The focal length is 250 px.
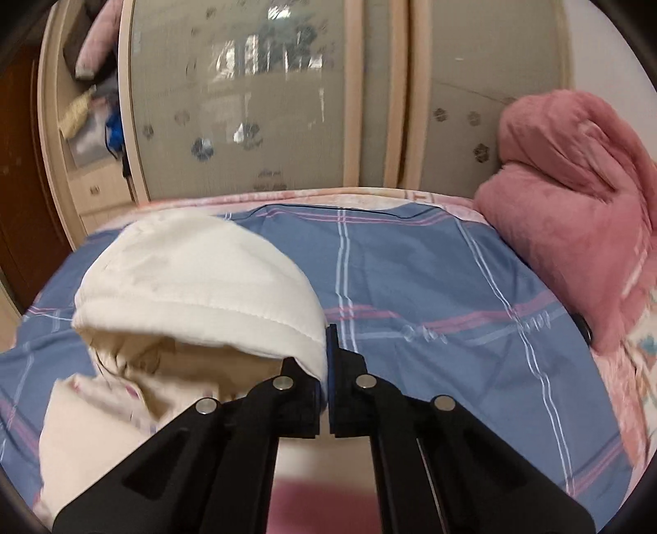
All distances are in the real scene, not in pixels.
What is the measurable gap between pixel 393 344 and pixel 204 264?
0.280 metres

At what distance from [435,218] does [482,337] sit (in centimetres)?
37.6

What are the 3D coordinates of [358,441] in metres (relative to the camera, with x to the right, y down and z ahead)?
(0.035, 0.178, 0.214)

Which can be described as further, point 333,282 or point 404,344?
point 333,282

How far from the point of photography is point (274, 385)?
7.7 centimetres

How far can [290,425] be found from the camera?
6.7cm

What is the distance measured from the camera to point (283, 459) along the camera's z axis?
197mm

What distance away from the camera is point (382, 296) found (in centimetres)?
41.3

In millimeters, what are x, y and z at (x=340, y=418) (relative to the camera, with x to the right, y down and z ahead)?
(5, 46, 69)

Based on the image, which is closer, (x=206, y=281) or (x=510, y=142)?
(x=206, y=281)

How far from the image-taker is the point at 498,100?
0.624 metres

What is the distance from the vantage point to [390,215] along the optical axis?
0.639m

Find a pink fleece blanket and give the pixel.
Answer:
(575, 213)

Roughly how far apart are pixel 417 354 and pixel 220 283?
0.288 metres

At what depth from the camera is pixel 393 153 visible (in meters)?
0.800

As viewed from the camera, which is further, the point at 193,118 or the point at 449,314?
the point at 193,118

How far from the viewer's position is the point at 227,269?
134 millimetres

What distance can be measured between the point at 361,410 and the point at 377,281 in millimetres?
380
